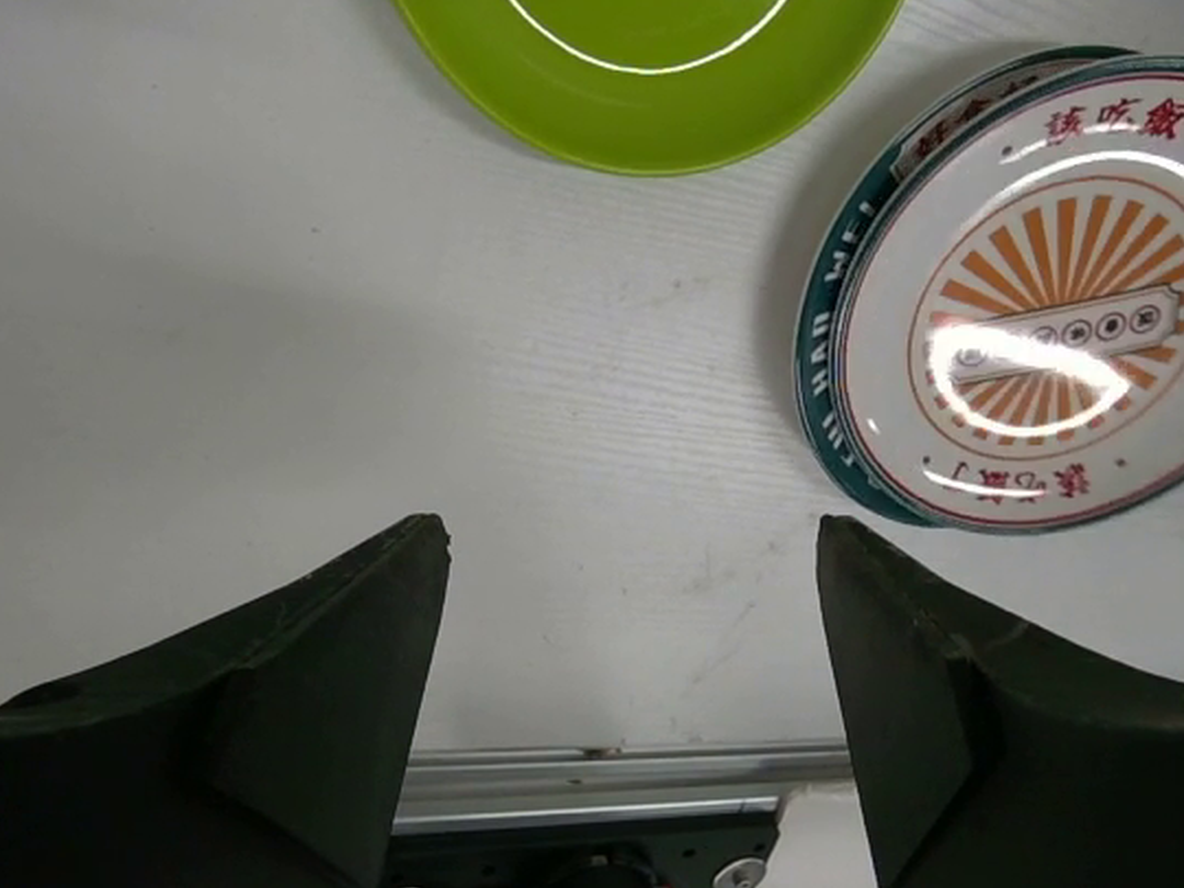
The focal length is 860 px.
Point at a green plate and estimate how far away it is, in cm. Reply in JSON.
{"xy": [643, 12], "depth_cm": 23.3}
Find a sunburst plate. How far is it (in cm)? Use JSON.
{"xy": [1093, 297], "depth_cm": 31.8}
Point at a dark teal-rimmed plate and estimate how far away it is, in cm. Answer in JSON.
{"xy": [814, 373], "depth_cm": 29.0}
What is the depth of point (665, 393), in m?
0.30
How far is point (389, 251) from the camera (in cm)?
24.8
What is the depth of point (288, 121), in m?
0.23
